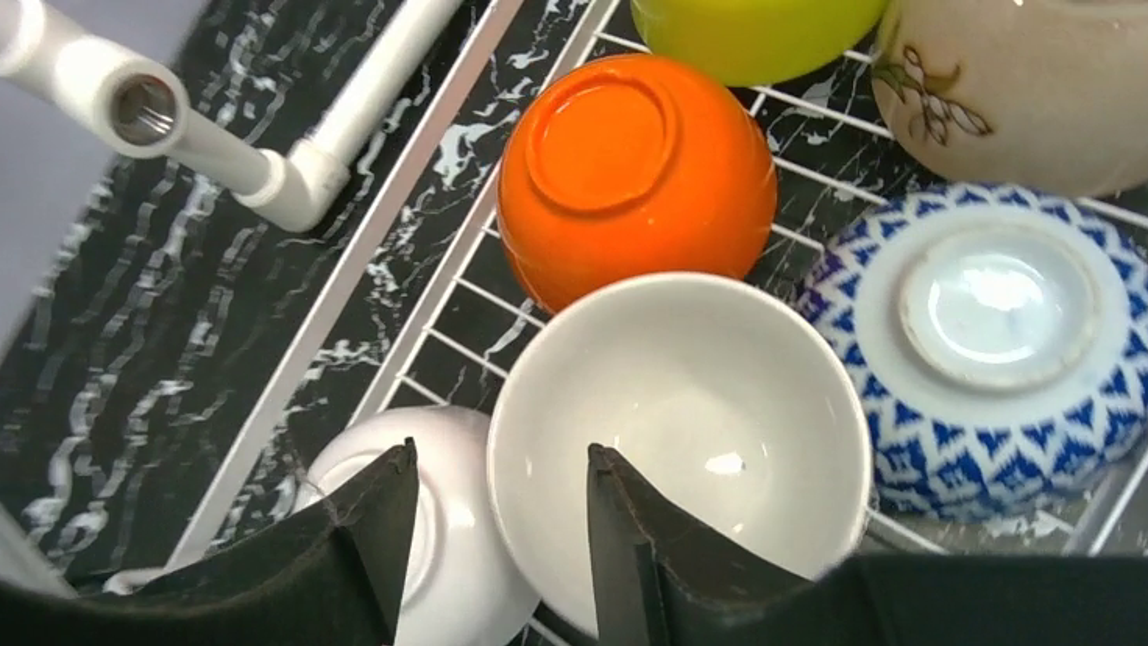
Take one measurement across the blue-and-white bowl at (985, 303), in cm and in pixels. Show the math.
Actual size: about 10.1 cm
Opposite edges: (931, 188), (1064, 495)
Apparent size = sqrt((1064 - 931)^2 + (495 - 188)^2) = 335 px
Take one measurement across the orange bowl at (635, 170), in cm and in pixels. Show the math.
Actual size: about 10.2 cm
Opposite edges: (499, 200), (767, 150)
Apparent size = sqrt((767 - 499)^2 + (200 - 150)^2) = 273 px
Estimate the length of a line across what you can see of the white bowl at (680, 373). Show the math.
Actual size: about 11.2 cm
Opposite edges: (492, 487), (853, 394)
Apparent size = sqrt((853 - 492)^2 + (487 - 394)^2) = 373 px
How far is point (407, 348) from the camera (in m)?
0.37
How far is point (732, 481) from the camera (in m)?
0.24
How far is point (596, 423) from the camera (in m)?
0.24
